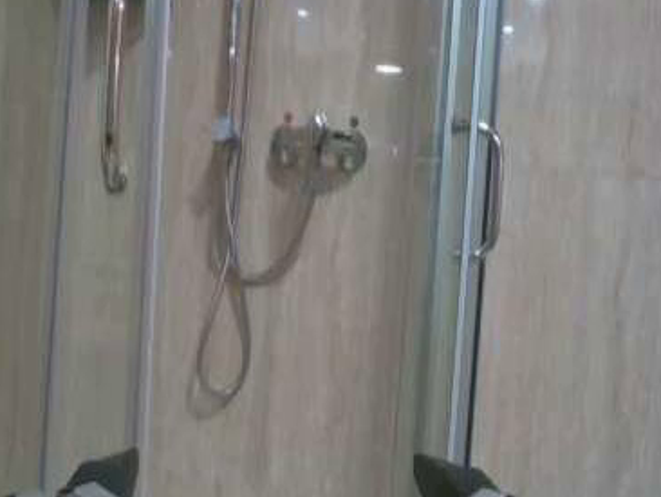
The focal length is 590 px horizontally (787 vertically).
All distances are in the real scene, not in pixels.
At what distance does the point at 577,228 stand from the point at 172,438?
0.95 metres

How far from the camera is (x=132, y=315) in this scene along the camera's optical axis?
0.56 meters

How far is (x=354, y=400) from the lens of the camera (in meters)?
1.31

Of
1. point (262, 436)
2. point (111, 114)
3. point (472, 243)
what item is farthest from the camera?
point (262, 436)

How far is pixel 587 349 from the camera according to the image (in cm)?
134.2

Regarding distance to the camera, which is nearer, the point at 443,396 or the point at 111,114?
the point at 111,114

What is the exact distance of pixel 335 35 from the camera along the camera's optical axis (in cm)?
135.8

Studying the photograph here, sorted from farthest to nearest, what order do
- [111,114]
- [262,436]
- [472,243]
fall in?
[262,436]
[472,243]
[111,114]

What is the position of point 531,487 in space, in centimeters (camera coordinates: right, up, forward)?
(42.3, -38.1, 131.8)

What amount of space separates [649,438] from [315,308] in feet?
2.39

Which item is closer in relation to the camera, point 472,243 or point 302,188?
point 472,243

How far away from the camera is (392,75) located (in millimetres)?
1356

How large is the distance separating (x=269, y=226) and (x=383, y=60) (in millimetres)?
376

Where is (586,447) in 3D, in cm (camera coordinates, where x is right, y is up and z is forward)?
(53.5, -31.6, 132.9)

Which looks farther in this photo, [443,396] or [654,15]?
[654,15]

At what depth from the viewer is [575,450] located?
1327mm

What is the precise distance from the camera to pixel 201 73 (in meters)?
1.34

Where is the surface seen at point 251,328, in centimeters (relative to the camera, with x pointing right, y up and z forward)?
(-17.9, -13.1, 131.4)

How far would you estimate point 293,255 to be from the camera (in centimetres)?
132.5

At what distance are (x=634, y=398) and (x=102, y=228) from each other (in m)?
1.20

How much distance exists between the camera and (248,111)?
4.406ft

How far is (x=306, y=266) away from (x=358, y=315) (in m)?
0.14

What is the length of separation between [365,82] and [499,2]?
0.44 m
